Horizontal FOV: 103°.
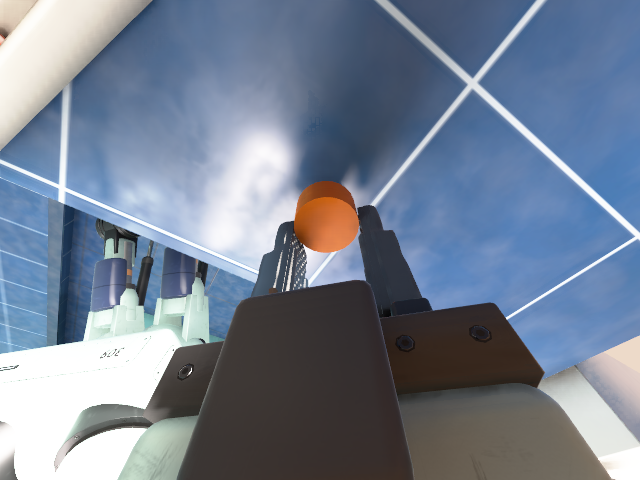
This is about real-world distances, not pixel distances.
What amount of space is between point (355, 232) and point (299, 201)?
0.120ft

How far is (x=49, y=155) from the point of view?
0.565 ft

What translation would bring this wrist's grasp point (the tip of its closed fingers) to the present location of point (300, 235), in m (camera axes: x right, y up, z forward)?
(-0.017, -0.002, -0.014)

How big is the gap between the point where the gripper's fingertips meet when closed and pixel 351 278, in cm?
8.9

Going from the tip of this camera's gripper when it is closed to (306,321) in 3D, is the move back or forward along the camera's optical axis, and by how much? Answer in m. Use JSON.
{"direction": "back", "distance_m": 0.109}

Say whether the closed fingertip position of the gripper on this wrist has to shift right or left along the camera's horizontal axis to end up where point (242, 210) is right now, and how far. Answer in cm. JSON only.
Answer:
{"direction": "left", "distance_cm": 6.6}

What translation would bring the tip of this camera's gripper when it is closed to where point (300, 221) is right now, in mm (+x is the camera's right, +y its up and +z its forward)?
(-17, 6, -19)

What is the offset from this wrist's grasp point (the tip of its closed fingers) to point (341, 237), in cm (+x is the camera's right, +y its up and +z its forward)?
(0.6, -0.3, -1.3)

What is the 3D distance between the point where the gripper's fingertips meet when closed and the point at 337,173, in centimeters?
4.7

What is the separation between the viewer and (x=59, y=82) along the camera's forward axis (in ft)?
0.455

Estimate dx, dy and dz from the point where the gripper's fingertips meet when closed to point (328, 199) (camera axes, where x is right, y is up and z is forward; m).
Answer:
(-0.002, 0.016, -0.026)

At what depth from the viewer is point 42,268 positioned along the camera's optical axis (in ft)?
3.758

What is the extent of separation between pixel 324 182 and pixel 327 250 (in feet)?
0.130

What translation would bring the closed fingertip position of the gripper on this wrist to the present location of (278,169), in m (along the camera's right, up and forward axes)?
(-0.035, 0.044, 0.019)

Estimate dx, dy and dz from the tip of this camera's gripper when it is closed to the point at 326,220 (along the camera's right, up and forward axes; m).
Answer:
(-0.003, 0.006, -0.019)

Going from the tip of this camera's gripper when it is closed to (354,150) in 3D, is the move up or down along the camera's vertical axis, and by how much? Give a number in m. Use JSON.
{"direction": "up", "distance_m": 0.055}

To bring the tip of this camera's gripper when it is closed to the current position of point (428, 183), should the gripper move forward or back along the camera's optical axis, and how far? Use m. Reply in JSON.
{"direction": "forward", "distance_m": 0.024}

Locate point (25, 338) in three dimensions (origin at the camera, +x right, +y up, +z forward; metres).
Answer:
(-1.665, -0.557, 1.445)

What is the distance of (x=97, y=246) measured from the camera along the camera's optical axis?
4.055ft

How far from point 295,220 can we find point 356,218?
0.109ft
